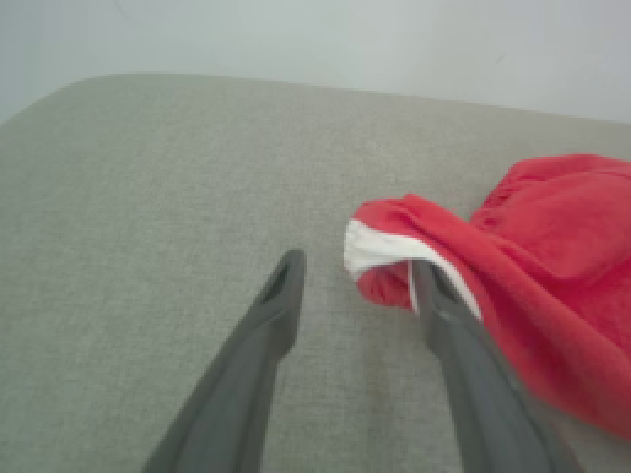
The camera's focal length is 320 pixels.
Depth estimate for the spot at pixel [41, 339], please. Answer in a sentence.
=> The camera is 15.6cm from the spot at pixel [41, 339].
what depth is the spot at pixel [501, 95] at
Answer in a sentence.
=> I'd estimate 50.8cm.
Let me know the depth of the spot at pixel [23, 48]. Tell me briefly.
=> Estimated at 55.5cm.
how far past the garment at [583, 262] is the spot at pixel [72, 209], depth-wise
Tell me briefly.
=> 9.5cm behind.
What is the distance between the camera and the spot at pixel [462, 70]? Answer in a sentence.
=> I'd say 49.3cm.
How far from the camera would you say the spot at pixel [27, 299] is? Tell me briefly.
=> Maybe 17.1cm.
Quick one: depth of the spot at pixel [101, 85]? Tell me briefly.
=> Somewhere near 35.6cm.
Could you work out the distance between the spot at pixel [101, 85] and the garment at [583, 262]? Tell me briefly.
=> Somewhere around 44.8cm.
